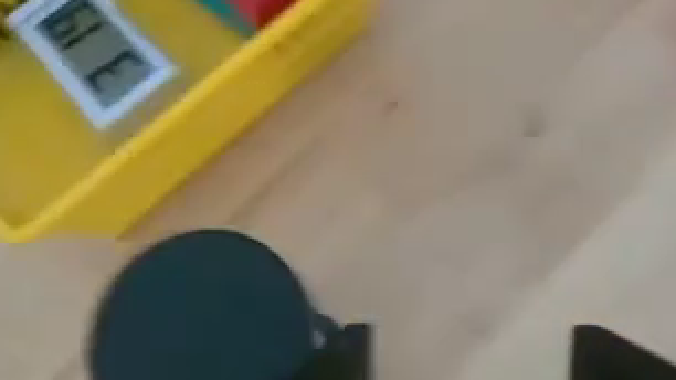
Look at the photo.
**Question:** Estimate how far from the lens pixel (45,281) is.
**Answer:** I'd estimate 254 mm.

**Question:** How far off is pixel (155,219) from whoever took this picture?
**Answer:** Estimated at 256 mm.

**Question:** Is the distance from the camera to pixel (451,363) smaller than the distance from the camera to pixel (610,378)? (yes/no)
**Answer:** no

**Question:** Range to pixel (394,14)?
**Answer:** The depth is 269 mm.

**Question:** Seen from the camera, which is farther off, pixel (334,191) or pixel (239,255)?
**Answer:** That would be pixel (334,191).

**Question:** Pixel (334,191) to pixel (451,363), how far?
**Answer:** About 71 mm, straight-line.

